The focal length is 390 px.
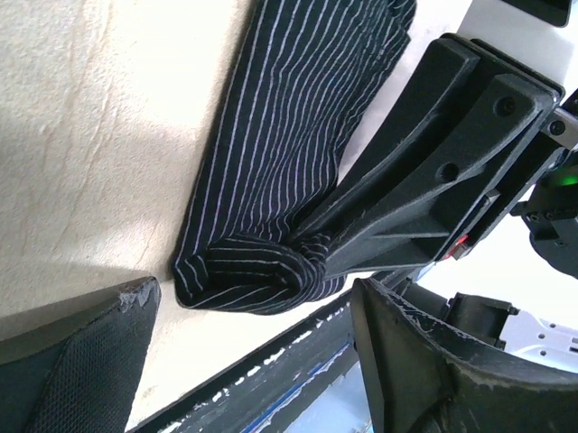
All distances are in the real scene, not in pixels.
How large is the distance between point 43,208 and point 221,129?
6.5cm

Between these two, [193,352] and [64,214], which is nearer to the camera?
[64,214]

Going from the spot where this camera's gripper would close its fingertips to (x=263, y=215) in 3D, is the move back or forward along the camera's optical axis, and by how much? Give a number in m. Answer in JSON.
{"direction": "forward", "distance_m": 0.027}

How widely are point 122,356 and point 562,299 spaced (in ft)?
2.524

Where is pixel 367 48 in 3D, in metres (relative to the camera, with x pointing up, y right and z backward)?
(0.079, 0.037, -0.183)

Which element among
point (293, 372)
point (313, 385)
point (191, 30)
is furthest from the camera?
point (313, 385)

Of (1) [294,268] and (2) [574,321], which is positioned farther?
(2) [574,321]

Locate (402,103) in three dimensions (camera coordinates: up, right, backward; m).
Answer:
(0.054, 0.053, -0.184)

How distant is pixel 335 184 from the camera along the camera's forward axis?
0.693ft

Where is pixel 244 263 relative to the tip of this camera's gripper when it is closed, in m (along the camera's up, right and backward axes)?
(0.008, -0.007, -0.003)

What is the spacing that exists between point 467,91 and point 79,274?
17.3cm

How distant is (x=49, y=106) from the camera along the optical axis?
93 millimetres

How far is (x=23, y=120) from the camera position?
0.293ft

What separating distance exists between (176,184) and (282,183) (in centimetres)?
5.4

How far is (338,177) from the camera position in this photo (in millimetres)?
213

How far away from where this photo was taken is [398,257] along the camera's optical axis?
207 mm

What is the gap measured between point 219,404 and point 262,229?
0.414 feet

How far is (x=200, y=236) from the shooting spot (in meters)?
0.151

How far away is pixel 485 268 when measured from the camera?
738 millimetres

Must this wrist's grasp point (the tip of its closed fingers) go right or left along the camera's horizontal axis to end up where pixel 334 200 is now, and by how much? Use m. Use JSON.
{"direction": "right", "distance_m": 0.032}

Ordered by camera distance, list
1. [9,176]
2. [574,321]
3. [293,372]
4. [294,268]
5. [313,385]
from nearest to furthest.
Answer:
[9,176] → [294,268] → [293,372] → [313,385] → [574,321]

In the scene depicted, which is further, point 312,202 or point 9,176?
point 312,202

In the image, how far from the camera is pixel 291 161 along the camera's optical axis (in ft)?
0.582

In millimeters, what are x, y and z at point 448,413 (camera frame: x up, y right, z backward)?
(-38, 30, -74)

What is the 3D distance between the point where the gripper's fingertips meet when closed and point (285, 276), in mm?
10

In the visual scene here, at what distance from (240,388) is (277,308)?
12.3 cm

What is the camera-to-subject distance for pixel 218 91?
13.5 cm
